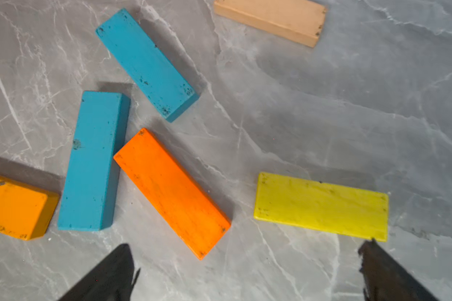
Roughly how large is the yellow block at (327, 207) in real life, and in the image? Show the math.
Physical span: about 9.0 cm
Opposite edges: (256, 195), (388, 218)
Span in the image = sqrt((388 - 256)^2 + (218 - 195)^2) = 134 px
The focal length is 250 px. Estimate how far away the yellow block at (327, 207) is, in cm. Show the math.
Distance = focal length * physical span / span in the image = 250 * 9.0 / 134 = 16.8 cm
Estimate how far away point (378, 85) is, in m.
0.202
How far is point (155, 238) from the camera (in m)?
0.177
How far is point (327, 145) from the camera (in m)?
0.190
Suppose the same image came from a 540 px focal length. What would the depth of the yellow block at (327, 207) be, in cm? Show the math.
Distance = focal length * physical span / span in the image = 540 * 9.0 / 134 = 36.3 cm
